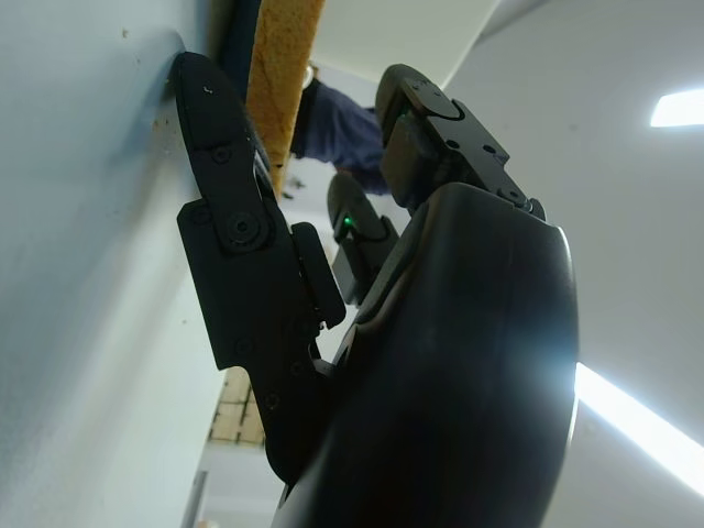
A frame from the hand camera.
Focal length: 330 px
### Is the spot at <380, 53> out past 1.5 feet from the camera? Answer yes or no.
No.

### Is the spot at <667, 345> out past 4.5 feet from the camera? Answer yes or no.
Yes.

### Is the spot at <447, 81> out past 0.4 feet from the camera? Answer yes or no.
Yes.

### Is the spot at <442, 63> out past 2.5 feet from the camera? Answer yes or no.
No.

